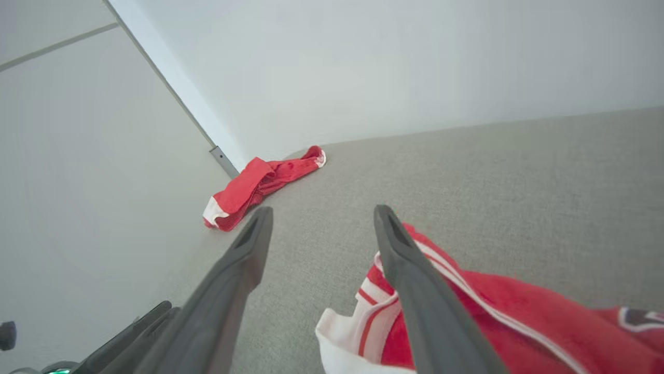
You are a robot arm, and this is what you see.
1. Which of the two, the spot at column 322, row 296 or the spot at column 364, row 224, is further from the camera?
the spot at column 364, row 224
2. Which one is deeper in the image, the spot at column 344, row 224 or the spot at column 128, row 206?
the spot at column 128, row 206
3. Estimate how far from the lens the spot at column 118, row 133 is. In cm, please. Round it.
83 centimeters
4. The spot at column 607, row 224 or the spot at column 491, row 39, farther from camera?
the spot at column 491, row 39
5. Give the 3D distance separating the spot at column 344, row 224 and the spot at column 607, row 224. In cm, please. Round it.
22 centimeters
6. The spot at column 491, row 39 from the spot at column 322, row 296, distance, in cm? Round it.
47 centimeters
